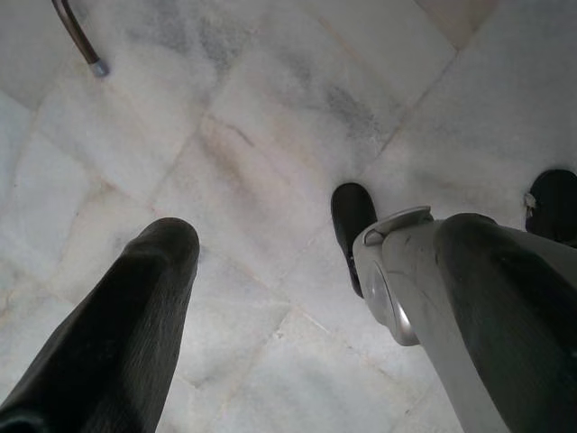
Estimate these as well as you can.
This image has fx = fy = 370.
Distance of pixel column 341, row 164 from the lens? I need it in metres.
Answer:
Approximately 0.569m
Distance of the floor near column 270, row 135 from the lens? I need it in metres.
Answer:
Approximately 0.574m
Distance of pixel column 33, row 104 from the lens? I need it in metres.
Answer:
Approximately 0.609m
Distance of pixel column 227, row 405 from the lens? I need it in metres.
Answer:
Approximately 0.642m
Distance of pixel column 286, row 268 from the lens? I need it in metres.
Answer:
Approximately 0.600m
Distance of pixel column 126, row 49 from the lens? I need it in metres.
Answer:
Approximately 0.578m
